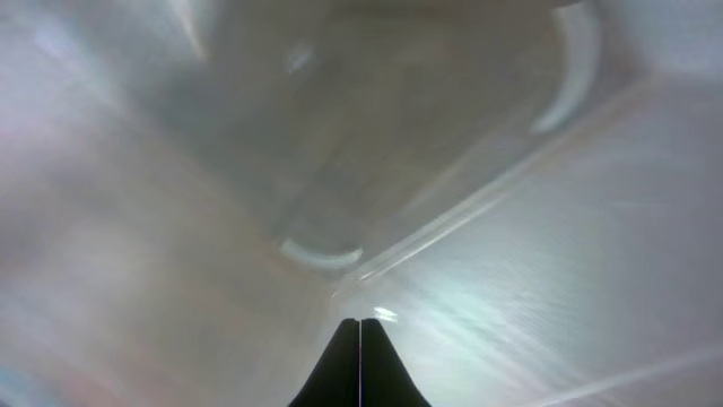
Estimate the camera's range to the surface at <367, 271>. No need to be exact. Maybe 18 cm.
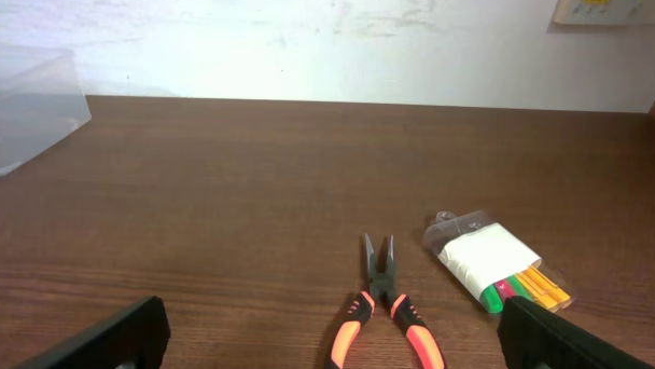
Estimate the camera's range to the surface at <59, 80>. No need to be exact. Maybe 47 cm.
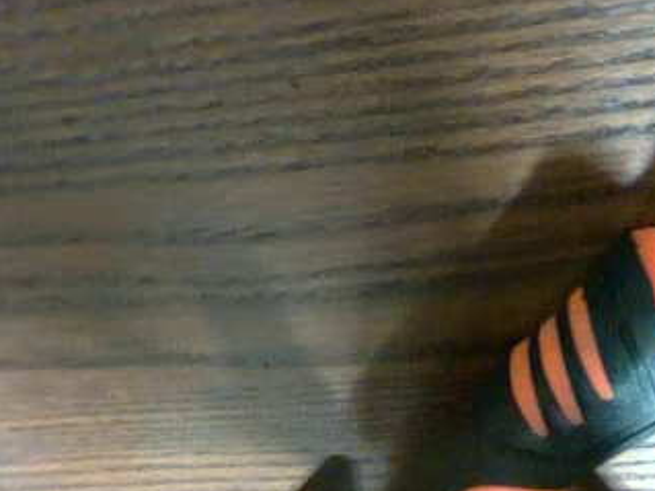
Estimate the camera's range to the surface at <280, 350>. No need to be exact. Maybe 10 cm.
